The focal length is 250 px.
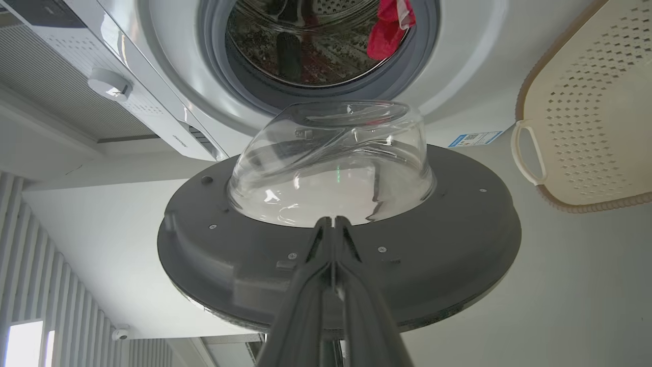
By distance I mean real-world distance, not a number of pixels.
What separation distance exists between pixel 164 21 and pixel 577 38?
1.722 ft

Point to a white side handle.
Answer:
(525, 152)

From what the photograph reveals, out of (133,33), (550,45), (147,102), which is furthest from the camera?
(147,102)

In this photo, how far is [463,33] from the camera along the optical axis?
327mm

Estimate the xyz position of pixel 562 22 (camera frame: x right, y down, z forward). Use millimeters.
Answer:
(304, -204, 298)

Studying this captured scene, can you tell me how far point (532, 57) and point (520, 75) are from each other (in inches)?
1.50

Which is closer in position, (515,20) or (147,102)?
(515,20)

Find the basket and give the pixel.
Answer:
(586, 102)

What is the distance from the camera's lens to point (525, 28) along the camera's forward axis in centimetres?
31.0

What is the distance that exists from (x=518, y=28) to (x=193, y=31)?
1.365 ft

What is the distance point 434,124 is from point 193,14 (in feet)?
1.52

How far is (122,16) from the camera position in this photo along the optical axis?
10.55 inches

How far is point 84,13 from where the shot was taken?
260 millimetres

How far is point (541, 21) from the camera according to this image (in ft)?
0.98

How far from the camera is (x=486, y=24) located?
31.5 centimetres

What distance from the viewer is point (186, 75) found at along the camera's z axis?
1.213 ft

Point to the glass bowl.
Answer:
[330, 158]

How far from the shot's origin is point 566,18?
0.29m

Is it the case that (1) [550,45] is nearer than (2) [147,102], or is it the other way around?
(1) [550,45]

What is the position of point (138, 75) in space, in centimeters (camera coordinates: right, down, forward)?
(-25.9, -15.2, 34.7)
